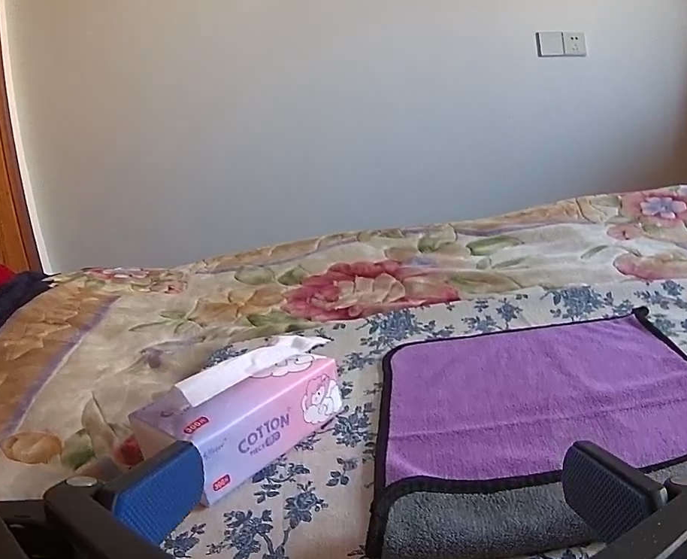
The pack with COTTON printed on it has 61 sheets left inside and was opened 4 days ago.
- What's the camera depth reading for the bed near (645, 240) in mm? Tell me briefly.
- Maybe 873 millimetres.
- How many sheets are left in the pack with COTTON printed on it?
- There are 61 sheets left in the pack.
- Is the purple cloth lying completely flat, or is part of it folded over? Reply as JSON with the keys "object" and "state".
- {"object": "purple cloth", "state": "partly folded over"}
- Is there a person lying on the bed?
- No, there is nobody lying on the bed.
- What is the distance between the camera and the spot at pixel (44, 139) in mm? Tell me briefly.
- Depth: 1767 millimetres.
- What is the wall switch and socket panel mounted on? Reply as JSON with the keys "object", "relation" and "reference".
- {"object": "switch and socket panel", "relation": "on", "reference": "wall"}
